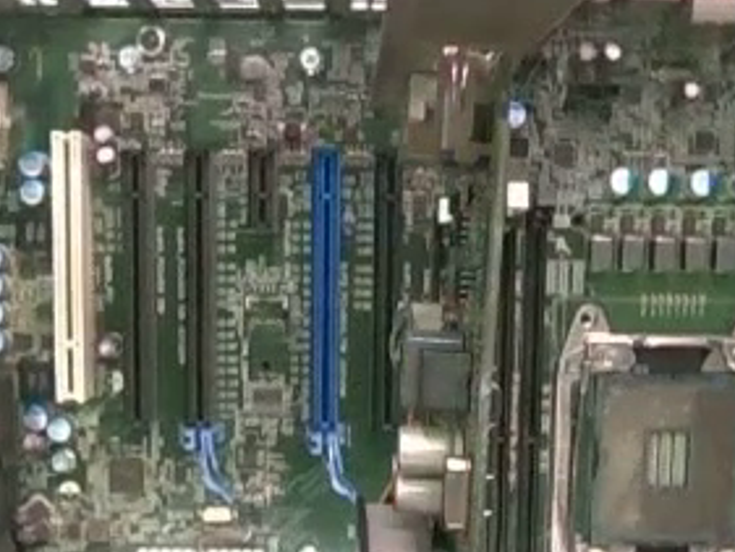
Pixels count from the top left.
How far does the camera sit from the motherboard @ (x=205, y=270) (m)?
0.334 m
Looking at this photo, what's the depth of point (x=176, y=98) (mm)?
340 mm
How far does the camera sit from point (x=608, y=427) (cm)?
34.2 cm
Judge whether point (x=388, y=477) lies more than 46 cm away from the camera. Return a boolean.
false
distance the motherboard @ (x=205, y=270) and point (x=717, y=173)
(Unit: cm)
17.1 cm
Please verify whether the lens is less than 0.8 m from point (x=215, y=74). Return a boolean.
true
